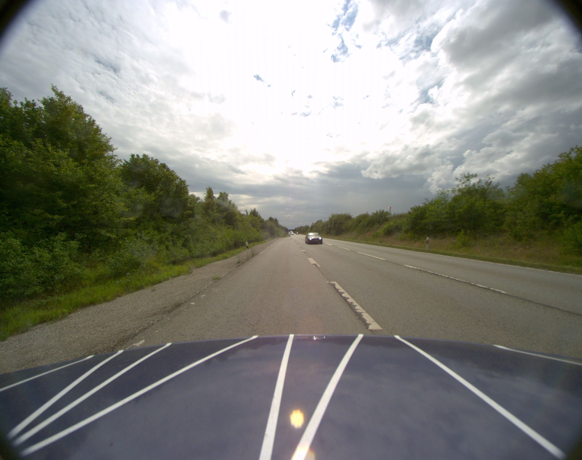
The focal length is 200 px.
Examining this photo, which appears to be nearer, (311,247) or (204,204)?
(311,247)

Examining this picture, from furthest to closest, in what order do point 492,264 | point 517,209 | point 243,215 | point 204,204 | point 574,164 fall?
1. point 243,215
2. point 204,204
3. point 517,209
4. point 574,164
5. point 492,264

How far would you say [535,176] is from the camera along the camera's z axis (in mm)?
12618

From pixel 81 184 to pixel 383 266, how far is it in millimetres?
11803

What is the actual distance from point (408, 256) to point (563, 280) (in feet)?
21.0

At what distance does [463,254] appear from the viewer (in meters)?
13.6

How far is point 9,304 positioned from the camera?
4744 millimetres

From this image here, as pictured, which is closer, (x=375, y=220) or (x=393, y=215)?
(x=393, y=215)

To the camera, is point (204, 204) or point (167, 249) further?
point (204, 204)

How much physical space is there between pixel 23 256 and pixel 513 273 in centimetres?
1416

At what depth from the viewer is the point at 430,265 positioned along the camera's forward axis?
30.2ft

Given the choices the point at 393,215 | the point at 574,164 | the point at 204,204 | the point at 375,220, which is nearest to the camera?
the point at 574,164

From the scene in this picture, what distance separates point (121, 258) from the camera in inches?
288

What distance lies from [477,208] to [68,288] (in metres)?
23.5

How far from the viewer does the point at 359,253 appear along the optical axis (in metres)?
14.4

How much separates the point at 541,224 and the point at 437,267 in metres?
8.85

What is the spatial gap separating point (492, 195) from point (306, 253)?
17209mm

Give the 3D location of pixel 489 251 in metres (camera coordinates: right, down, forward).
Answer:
(12.40, 1.16, 12.82)

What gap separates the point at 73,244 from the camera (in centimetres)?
664

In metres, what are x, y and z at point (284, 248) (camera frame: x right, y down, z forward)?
(-0.78, 1.67, 20.81)

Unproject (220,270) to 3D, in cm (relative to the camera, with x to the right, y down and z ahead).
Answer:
(-373, 199, 1065)

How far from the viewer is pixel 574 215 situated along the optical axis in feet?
35.3

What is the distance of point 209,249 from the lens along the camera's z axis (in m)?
15.6
